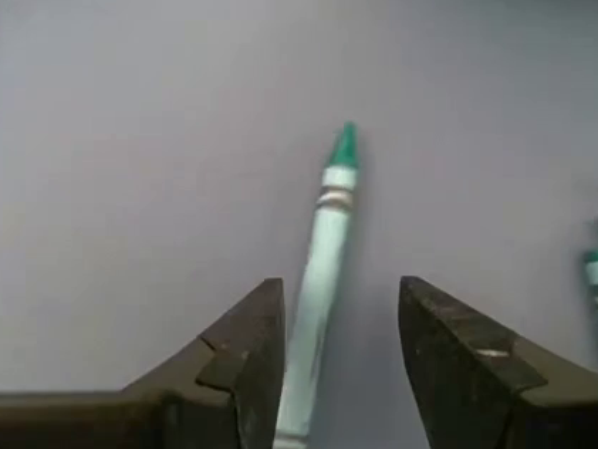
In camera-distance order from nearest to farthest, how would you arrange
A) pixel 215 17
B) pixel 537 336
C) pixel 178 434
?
1. pixel 178 434
2. pixel 537 336
3. pixel 215 17

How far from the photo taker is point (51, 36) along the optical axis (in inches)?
5.47

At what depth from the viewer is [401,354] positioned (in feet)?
0.385

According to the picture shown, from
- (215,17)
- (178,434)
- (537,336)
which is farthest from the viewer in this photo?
(215,17)

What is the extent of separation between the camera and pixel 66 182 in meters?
0.130

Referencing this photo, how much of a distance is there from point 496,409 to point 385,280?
0.192 ft

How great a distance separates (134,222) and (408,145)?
0.078 meters

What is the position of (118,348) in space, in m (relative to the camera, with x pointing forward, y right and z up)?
(0.120, -0.047, -0.032)

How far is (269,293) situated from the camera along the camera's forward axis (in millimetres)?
95

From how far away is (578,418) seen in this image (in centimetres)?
4.8

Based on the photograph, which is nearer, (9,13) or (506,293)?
(506,293)

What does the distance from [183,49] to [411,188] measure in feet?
0.253

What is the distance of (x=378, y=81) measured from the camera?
13.2cm

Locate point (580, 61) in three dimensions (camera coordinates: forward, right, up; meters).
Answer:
(0.130, 0.079, 0.046)

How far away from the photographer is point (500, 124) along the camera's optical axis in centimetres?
12.8

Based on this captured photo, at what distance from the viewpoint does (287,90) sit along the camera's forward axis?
0.434 ft

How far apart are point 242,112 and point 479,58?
69 millimetres

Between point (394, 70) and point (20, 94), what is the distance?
10.9 centimetres

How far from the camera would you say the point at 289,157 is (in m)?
0.128

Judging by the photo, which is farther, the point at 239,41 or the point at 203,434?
the point at 239,41

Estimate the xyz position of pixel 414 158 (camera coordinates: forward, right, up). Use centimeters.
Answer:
(12.7, 3.1, 1.8)

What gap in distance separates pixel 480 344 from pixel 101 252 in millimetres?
99
